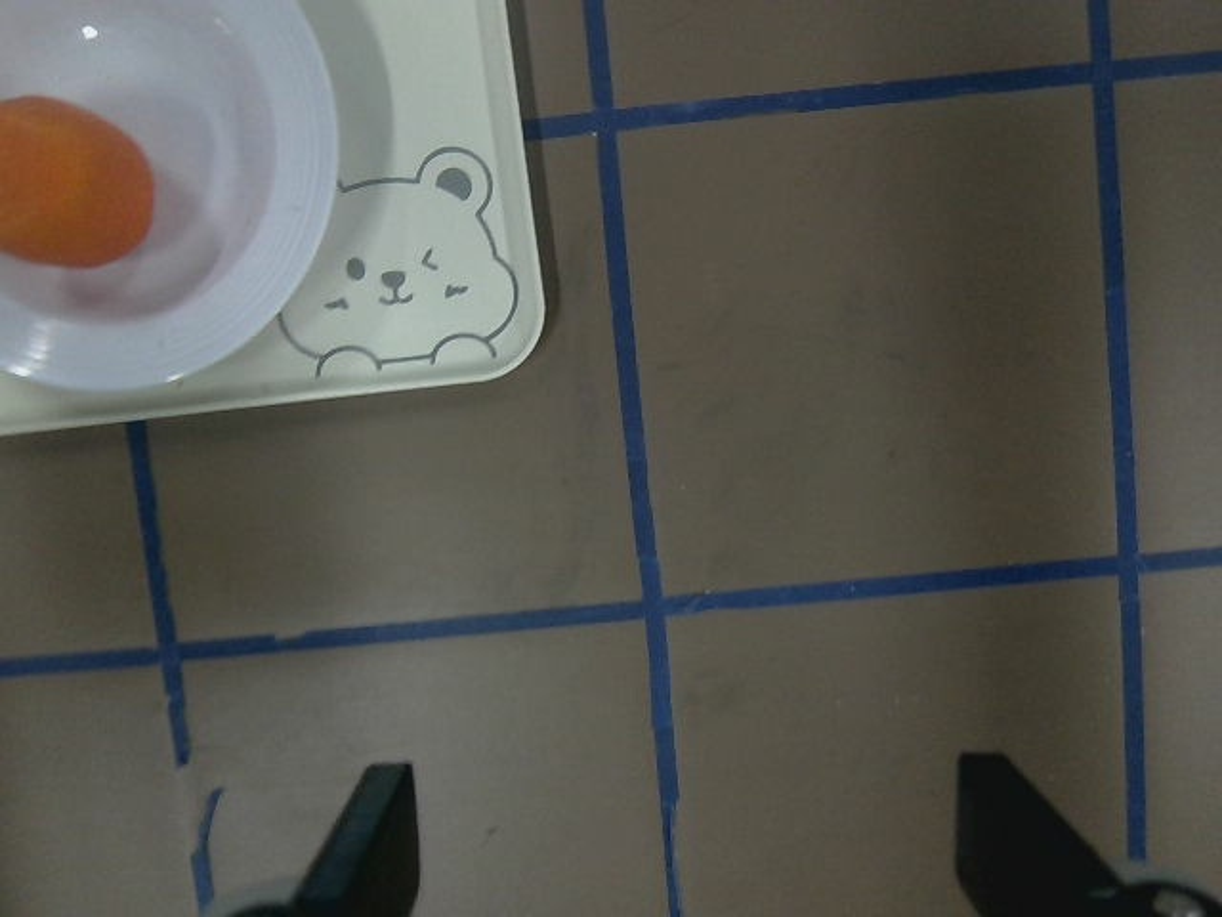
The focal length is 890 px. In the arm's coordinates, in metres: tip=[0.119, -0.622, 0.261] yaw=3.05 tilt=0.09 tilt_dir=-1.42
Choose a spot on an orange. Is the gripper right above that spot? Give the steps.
Orange: at (73, 172)
Spot straight below the gripper: (653, 560)
Offset right in the image: about -0.238 m
Offset up in the image: about 0.175 m
Image right, in the arm's axes = (cos(yaw), sin(yaw)) = (cos(3.05), sin(3.05)) = (-0.996, 0.091)
Image up, in the arm's axes = (-sin(yaw), cos(yaw)) = (-0.091, -0.996)
Move = offset right * image right + offset up * image up = -0.238 * (-0.996, 0.091) + 0.175 * (-0.091, -0.996) = (0.221, -0.196) m
New position = tip + move = (0.119, -0.622) + (0.221, -0.196) = (0.340, -0.818) m
Length of the move = sqrt(0.221^2 + (-0.196)^2) = 0.295 m
Lined up (within 0.02 m)? 0.295 >= 0.02, so no
